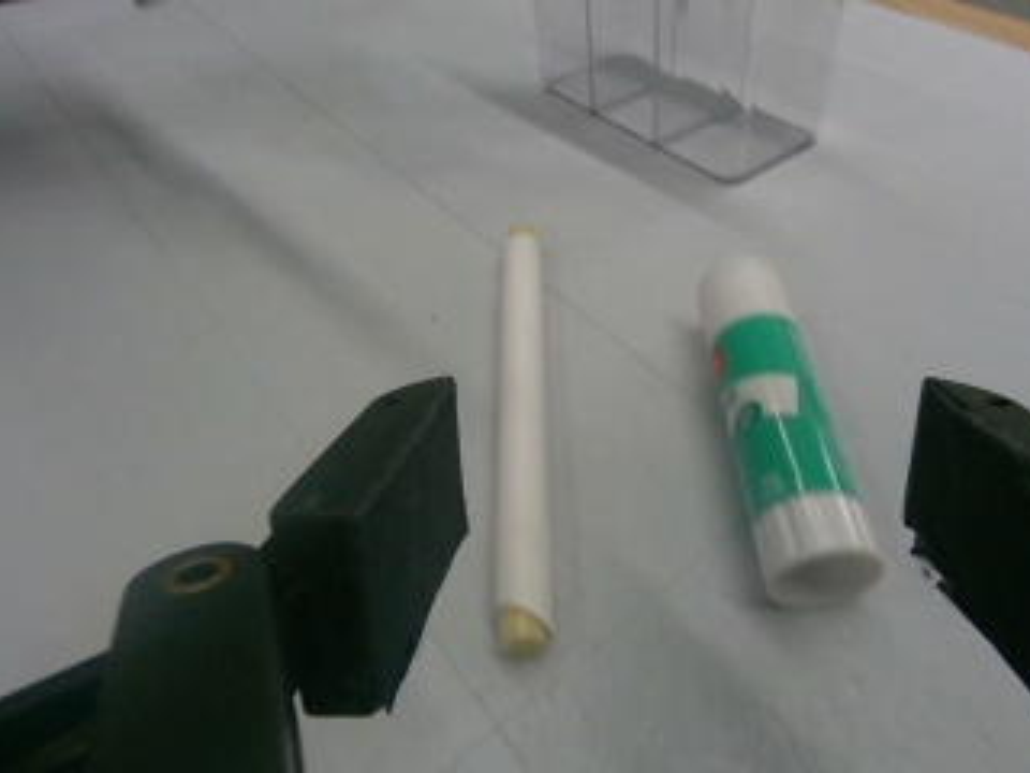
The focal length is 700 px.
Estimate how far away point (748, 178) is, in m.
0.279
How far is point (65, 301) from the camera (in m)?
0.236
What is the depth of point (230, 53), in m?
0.377
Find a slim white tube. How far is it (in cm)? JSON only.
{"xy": [523, 455], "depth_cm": 17.5}
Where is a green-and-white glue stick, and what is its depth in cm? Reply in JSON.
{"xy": [812, 533], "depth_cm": 14.2}
